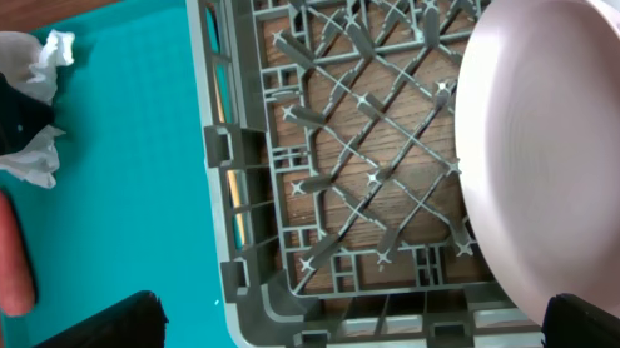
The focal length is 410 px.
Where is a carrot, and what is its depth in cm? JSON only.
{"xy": [15, 299], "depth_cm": 40.9}
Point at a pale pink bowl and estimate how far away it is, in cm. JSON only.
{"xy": [573, 147], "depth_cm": 21.6}
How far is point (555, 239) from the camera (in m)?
0.24
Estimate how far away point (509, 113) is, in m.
0.26
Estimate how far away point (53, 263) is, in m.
0.42
